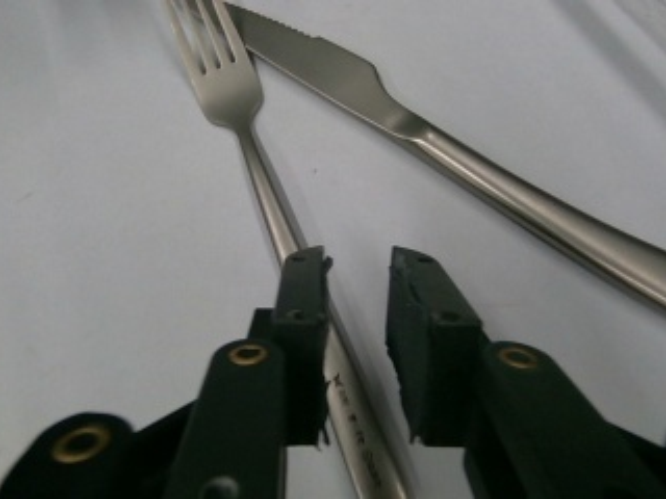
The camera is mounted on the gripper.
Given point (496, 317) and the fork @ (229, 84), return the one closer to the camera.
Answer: point (496, 317)
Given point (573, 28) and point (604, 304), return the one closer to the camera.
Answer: point (604, 304)
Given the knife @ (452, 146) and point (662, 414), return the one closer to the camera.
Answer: point (662, 414)
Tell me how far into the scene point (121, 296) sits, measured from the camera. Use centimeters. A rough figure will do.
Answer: 15cm
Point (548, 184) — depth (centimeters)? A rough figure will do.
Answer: 14cm
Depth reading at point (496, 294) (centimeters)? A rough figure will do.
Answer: 13cm
